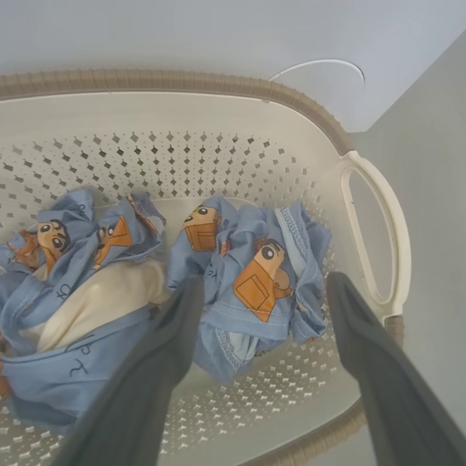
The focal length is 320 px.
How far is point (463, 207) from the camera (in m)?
0.39
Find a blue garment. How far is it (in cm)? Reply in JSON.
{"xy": [258, 263], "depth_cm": 19.3}
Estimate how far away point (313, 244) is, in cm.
22.6
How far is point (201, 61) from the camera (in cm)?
20.7
